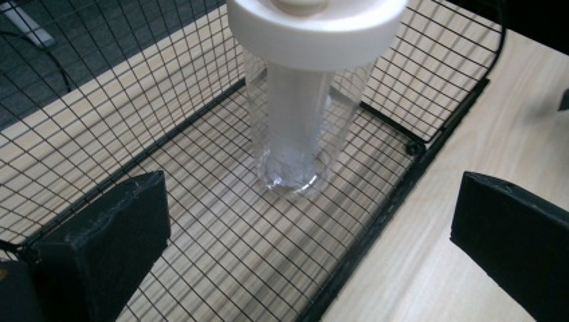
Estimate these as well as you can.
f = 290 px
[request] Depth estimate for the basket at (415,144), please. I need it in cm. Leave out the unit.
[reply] 29.9
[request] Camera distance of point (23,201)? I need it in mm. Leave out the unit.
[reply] 249
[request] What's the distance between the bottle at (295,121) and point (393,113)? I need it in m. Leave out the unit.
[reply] 0.203
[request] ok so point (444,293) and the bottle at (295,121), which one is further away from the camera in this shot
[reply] point (444,293)
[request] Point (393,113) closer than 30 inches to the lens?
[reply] yes
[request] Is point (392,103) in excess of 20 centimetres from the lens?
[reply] yes
